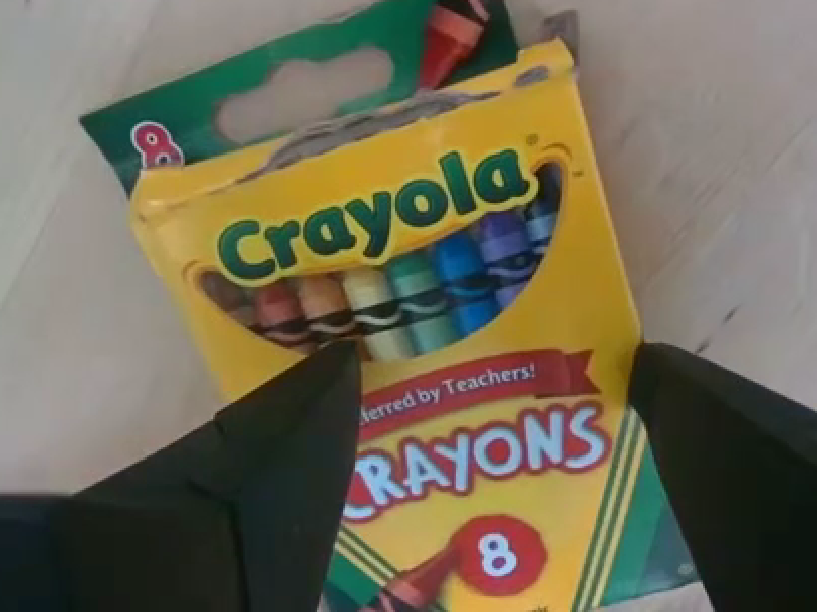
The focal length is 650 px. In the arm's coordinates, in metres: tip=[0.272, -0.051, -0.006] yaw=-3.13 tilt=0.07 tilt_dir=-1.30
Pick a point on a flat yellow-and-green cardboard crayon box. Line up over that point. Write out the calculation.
Flat yellow-and-green cardboard crayon box: pixel (418, 362)
Going straight down, the gripper lands at: (501, 370)
Offset right in the picture ≈ -0.014 m
Offset up in the picture ≈ 0.004 m
Picture right, in the arm's axes = (cos(yaw), sin(yaw)) = (cos(-3.13), sin(-3.13)) = (-1.000, -0.012)
Picture up, in the arm's axes = (-sin(yaw), cos(yaw)) = (0.012, -1.000)
Move = offset right × picture right + offset up × picture up = -0.014 × (-1.000, -0.012) + 0.004 × (0.012, -1.000) = (0.014, -0.004) m
Goal = tip + move = (0.272, -0.051) + (0.014, -0.004) = (0.286, -0.055) m
Length of the move = √(0.014² + (-0.004)²) = 0.015 m
Lined up before moving (within 0.02 m)? 0.015 < 0.02, so yes
